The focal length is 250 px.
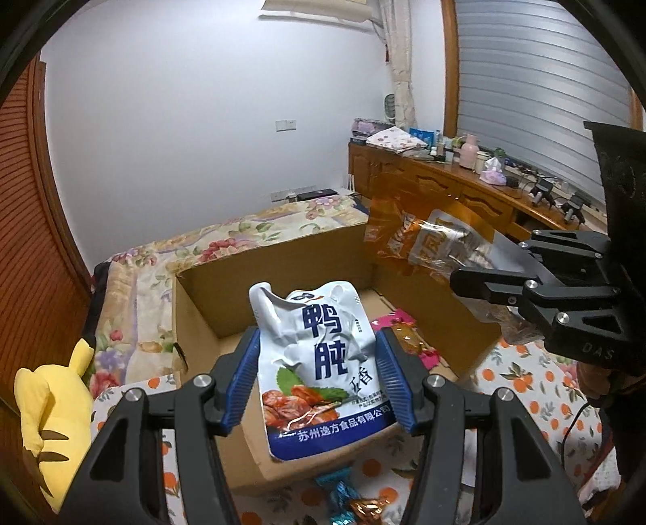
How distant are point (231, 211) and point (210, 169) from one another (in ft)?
1.347

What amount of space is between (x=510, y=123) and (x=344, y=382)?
1875 mm

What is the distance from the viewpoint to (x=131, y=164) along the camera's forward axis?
128.5 cm

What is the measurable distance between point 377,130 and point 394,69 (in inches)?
23.32

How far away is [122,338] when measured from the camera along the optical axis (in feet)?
1.756

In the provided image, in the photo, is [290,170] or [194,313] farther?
[290,170]

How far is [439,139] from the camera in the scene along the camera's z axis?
1.549 metres

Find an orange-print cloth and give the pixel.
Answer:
[537,387]

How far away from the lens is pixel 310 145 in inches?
75.45

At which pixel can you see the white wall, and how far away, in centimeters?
[194,122], 137.6 centimeters

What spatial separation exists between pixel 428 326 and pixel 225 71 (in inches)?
76.56

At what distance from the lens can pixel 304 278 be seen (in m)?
0.343

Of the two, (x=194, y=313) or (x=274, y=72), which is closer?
(x=194, y=313)

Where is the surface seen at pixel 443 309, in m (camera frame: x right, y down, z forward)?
(0.156, 0.052, 0.285)

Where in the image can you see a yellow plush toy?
(53, 408)

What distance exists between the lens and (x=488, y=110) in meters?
1.167

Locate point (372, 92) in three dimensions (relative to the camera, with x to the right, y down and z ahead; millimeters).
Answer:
(475, -1614, 1832)

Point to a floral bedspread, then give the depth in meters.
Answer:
[226, 243], 1.076 meters

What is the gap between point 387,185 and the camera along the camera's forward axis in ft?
0.444

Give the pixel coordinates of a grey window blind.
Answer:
(540, 81)

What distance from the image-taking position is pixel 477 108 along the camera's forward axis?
1246mm

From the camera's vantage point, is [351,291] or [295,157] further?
[295,157]

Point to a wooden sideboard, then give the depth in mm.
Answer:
(465, 189), 1199 mm
